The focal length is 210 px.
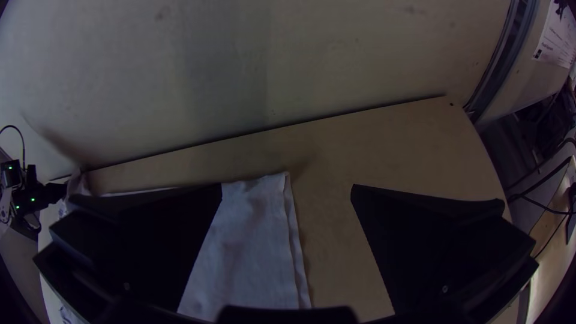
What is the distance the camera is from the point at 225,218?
0.711 feet

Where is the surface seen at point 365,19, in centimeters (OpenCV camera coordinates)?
(8.0, -12.1, 17.6)

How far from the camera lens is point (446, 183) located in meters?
0.20

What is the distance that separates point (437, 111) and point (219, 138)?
33.5 cm

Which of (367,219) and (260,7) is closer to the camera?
(367,219)

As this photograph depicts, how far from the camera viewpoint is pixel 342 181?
0.737ft

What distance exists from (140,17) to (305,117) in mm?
243

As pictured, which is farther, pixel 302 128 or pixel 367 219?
pixel 302 128

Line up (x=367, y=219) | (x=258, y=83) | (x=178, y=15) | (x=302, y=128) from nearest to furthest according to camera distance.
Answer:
1. (x=367, y=219)
2. (x=178, y=15)
3. (x=258, y=83)
4. (x=302, y=128)

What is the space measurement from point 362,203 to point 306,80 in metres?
0.18

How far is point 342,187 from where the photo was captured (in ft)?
0.72

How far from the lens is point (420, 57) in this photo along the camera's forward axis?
0.22 m

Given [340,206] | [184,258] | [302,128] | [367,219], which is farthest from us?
[302,128]

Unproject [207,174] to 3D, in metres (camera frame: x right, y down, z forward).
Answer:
(-0.105, 0.049, 0.255)

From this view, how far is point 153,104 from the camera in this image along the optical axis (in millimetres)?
228

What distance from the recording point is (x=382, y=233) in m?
0.07

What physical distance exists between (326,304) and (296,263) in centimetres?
5.7

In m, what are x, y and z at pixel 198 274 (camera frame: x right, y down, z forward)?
(-0.102, 0.159, 0.183)

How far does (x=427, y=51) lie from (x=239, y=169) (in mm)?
292

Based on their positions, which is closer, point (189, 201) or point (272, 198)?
point (189, 201)

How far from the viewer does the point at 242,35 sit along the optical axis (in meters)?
0.18

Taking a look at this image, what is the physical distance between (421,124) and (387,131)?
0.187 ft

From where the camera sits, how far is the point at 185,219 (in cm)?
7.0
